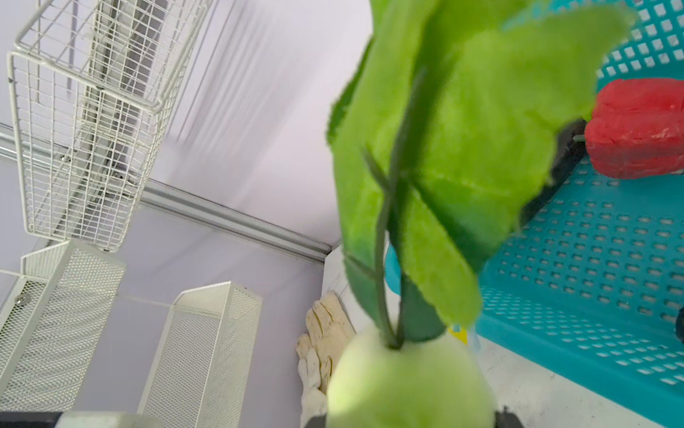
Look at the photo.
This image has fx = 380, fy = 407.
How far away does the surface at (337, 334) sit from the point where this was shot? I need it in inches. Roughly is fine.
24 inches
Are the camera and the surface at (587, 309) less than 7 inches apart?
No
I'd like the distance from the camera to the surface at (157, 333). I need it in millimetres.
605 millimetres
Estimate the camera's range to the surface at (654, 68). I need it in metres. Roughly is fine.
0.27 metres
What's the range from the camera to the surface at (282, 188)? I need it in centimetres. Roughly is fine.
67 centimetres
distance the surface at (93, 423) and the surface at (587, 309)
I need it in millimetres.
300 millimetres
